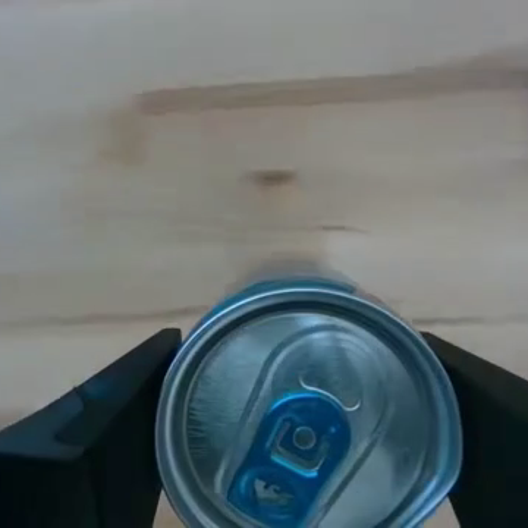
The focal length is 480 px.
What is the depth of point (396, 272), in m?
0.256
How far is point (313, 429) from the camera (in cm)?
8.1
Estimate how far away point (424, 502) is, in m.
0.082
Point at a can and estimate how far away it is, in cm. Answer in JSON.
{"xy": [311, 440], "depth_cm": 8.1}
